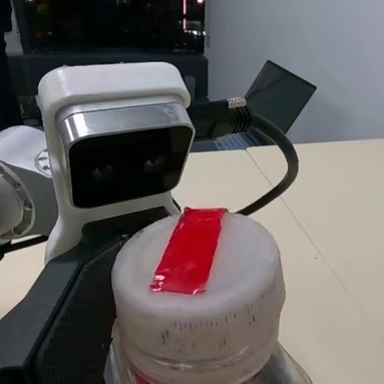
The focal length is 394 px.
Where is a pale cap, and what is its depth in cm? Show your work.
Location: (249, 280)
Opposite edges: (117, 306), (284, 297)
Size in the image = √((284 − 117)² + (306 − 297)²) = 167 px
Real size ≈ 3.5 cm
Distance = focal length × real size / size in the image = 394 × 3.5 / 167 = 8.3 cm
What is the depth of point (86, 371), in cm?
7.1
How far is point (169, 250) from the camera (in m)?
0.086
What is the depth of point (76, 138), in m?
0.107
